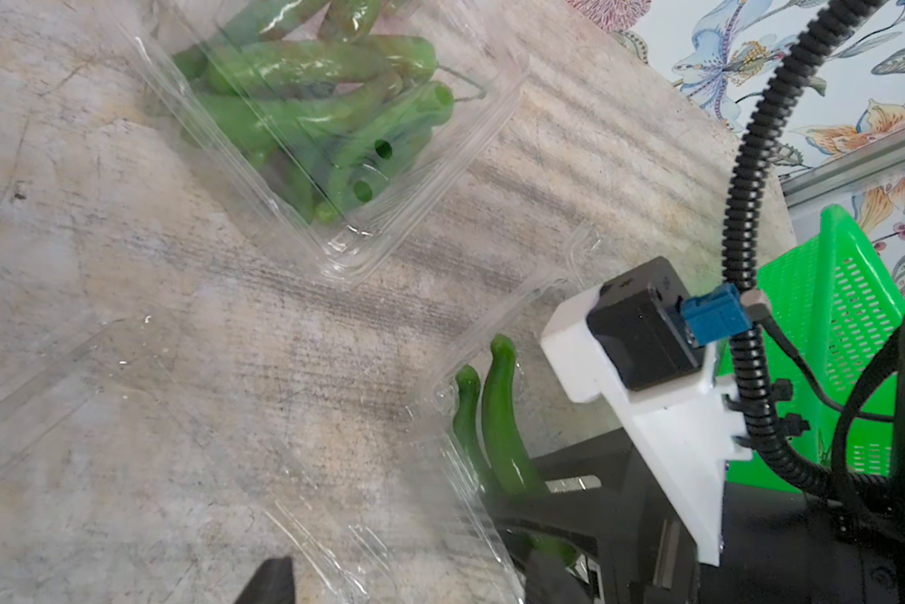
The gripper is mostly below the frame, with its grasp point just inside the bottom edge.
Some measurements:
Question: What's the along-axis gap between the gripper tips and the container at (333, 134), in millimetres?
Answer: 177

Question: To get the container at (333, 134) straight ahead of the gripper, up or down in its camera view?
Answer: up

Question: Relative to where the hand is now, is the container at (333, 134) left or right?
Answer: left

